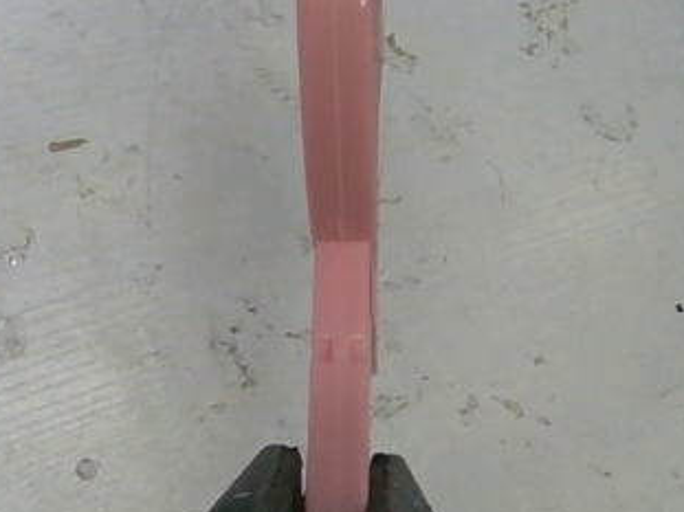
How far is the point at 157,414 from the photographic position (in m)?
0.32

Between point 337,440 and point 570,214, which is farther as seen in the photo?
point 570,214

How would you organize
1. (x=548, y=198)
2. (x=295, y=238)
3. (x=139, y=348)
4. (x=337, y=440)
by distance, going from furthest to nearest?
(x=548, y=198) > (x=295, y=238) > (x=139, y=348) > (x=337, y=440)

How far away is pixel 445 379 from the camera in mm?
344

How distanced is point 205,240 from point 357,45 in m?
0.22

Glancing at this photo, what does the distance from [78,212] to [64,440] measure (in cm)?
7.7

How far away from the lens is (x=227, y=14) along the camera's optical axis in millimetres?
357

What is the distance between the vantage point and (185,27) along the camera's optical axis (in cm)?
35.3

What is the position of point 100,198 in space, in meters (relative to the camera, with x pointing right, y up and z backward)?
(-0.082, 0.019, -0.331)

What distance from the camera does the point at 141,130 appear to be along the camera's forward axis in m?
0.34

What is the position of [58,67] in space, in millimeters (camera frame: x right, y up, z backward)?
(-97, 64, -338)

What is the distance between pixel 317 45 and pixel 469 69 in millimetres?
261

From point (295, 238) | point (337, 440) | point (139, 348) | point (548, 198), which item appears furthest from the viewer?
point (548, 198)

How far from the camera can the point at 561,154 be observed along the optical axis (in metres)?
0.38

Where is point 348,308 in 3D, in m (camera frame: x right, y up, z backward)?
(0.001, -0.007, -0.131)

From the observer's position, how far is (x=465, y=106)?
0.37 meters

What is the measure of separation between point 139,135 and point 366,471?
0.24 metres

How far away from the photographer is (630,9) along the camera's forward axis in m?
0.40

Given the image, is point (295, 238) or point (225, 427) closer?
point (225, 427)

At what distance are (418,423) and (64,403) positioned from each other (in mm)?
122

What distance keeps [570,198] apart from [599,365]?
0.217 feet

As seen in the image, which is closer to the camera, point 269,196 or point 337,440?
point 337,440

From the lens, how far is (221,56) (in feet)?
1.16
